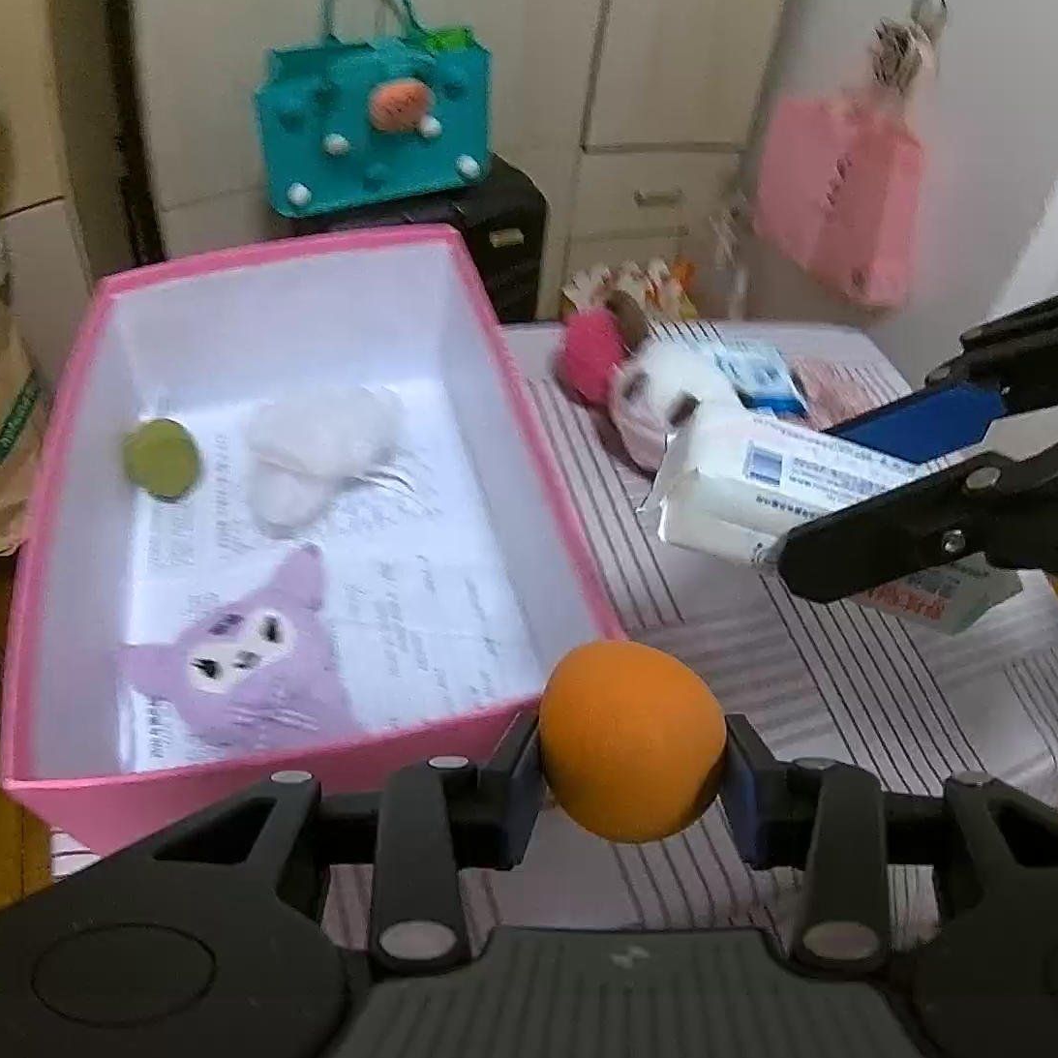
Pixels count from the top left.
Tell me the width of the soft orange ball @ (629,723) in the real world. Measure in millimetres. Leave out the unit.
Answer:
36
The purple plush @ (254,680) vs the soft orange ball @ (629,723), which is nearer the lens?
Answer:
soft orange ball
Estimate depth: the pink box @ (205,334). Measure in millimetres. Leave out the unit.
Answer:
348
